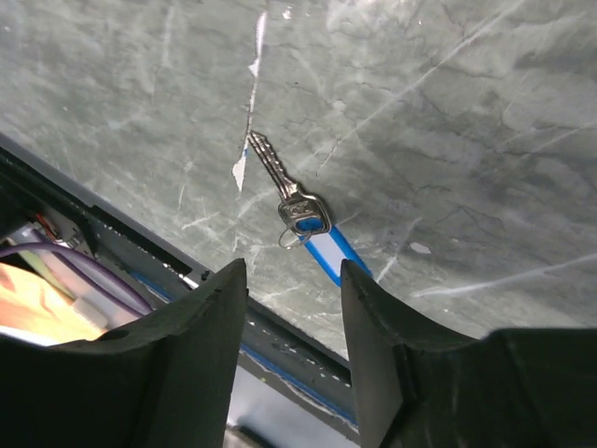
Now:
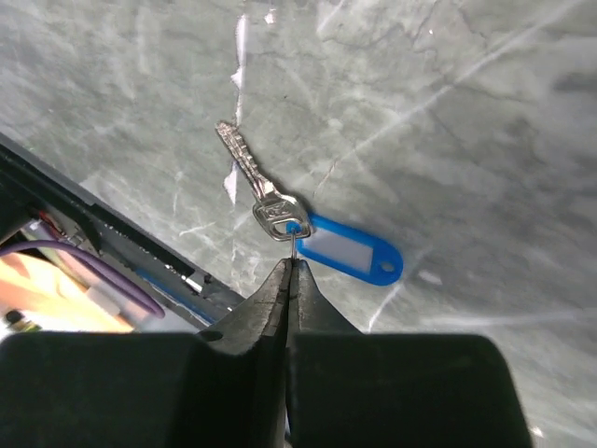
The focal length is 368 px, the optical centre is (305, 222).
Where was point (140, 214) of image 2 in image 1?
[143, 210]
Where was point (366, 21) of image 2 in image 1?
[367, 15]
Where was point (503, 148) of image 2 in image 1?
[479, 119]
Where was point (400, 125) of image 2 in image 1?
[394, 103]
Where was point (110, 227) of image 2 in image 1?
[109, 227]
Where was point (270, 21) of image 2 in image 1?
[287, 17]
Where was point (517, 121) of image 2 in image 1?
[489, 95]
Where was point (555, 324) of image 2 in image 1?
[528, 282]
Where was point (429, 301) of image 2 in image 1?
[419, 272]
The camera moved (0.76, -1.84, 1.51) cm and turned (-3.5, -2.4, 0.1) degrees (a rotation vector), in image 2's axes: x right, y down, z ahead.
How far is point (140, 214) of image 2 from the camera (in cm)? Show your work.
Match in image 1: (143, 210)
Lens distortion: small
Corrected for the turn = (143, 210) rotated by (3.5, 2.4, -0.1) degrees = (160, 188)
Disparity in y = 188 − 214 = -26 px
Pixels from centre = 188 − 222 = -34 px
Depth = (focal length × move down − pixels from centre × move ahead) ÷ disparity = (368 × (-1.84) − (-34) × 1.51) ÷ (-26) = (-677.12 − (-51.34)) ÷ (-26) = -625.78 ÷ (-26) = 24.1 cm
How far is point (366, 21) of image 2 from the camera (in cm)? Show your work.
Match in image 1: (367, 15)
Lens distortion: small
Corrected for the turn = (367, 15) rotated by (3.5, 2.4, -0.1) degrees = (385, -18)
Disparity in y = -18 − 21 = -39 px
Pixels from centre = -18 − 222 = -240 px
Depth = (focal length × move down − pixels from centre × move ahead) ÷ disparity = (368 × (-1.84) − (-240) × 1.51) ÷ (-39) = (-677.12 − (-362.4)) ÷ (-39) = -314.72 ÷ (-39) = 8.1 cm
